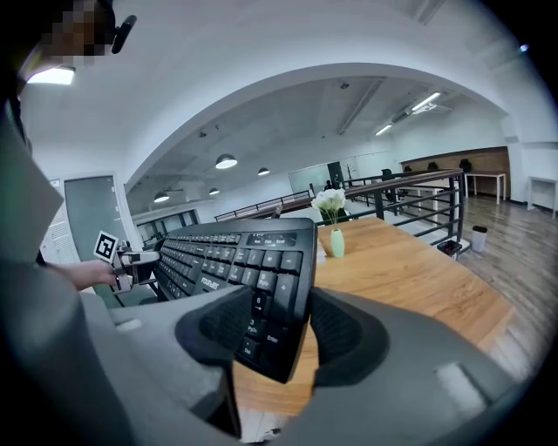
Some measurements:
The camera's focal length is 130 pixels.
(1) Any keyboard in view? (Y/N)
Solution: Y
